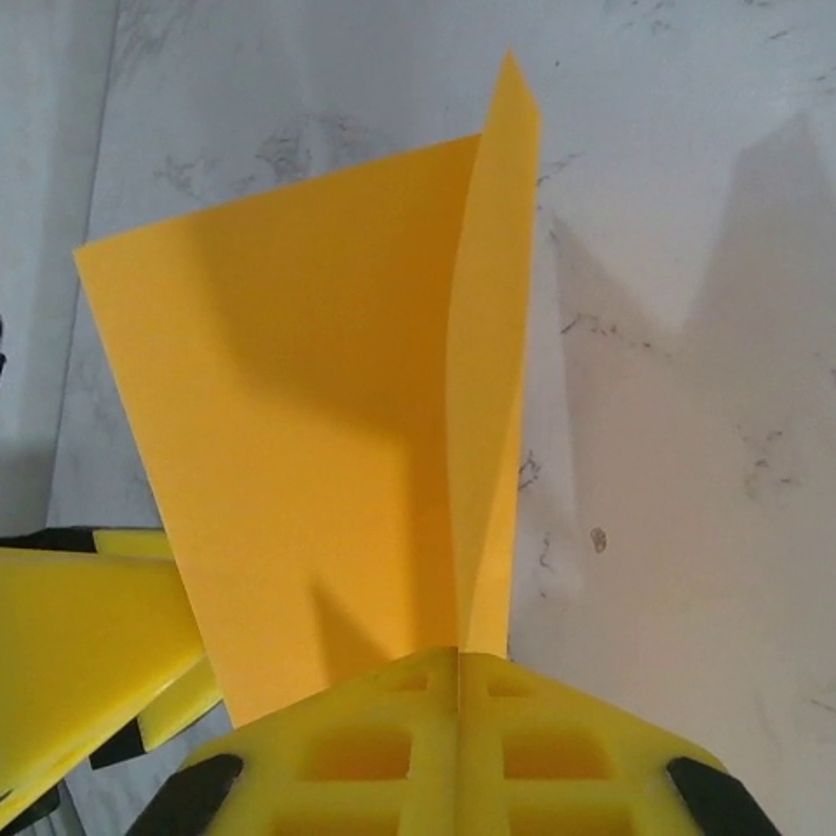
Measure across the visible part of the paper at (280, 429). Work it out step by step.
True size ≈ 6.2 cm
Edges: (149, 473), (520, 349)
Size in pixels = sqrt((520 - 149)^2 + (473 - 349)^2) = 391 px
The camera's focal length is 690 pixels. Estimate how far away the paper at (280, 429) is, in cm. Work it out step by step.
Depth = focal length * true size / size in pixels = 690 * 6.2 / 391 = 10.9 cm
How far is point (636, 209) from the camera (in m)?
0.144
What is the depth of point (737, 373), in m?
0.125
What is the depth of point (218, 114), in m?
0.328
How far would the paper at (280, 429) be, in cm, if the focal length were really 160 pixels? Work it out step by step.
Depth = focal length * true size / size in pixels = 160 * 6.2 / 391 = 2.5 cm
